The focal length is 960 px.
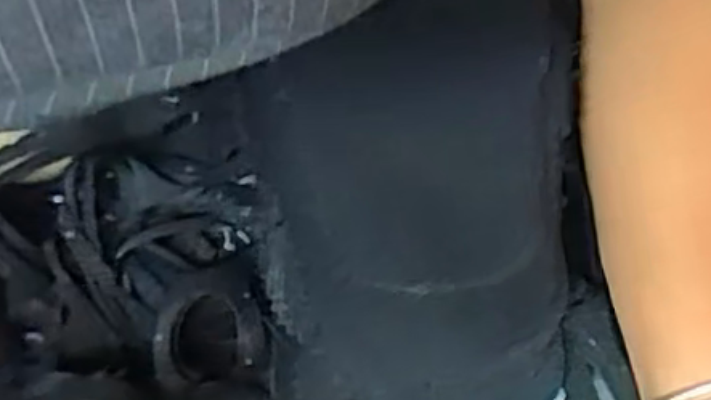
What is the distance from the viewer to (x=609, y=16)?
34.3 centimetres

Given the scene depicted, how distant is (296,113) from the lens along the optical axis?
0.342 m

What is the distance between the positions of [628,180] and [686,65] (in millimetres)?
46

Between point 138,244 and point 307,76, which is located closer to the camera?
point 307,76

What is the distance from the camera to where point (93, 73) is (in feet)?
1.000

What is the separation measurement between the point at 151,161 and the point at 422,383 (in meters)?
0.143

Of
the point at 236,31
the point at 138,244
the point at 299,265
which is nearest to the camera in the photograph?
the point at 236,31

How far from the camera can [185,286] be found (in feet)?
1.252

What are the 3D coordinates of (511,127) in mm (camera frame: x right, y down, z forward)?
(55, -26, 338)

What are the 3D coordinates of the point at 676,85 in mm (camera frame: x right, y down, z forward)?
(113, -40, 327)

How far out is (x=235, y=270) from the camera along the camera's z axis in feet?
1.257

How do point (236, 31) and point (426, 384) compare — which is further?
point (426, 384)

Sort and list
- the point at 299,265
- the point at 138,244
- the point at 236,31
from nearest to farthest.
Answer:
the point at 236,31
the point at 299,265
the point at 138,244

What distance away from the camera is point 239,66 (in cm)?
34.9

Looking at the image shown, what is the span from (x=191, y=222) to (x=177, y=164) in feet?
0.085

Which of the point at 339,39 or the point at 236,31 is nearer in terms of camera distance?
the point at 236,31

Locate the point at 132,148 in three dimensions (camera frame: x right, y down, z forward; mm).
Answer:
(-88, -21, 402)

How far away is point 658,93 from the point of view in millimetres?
330

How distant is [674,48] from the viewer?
0.327 meters

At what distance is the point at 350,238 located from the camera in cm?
33.8

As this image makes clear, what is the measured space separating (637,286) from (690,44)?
8.8 centimetres

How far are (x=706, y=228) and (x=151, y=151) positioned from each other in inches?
8.67

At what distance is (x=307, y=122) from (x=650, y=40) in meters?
0.126
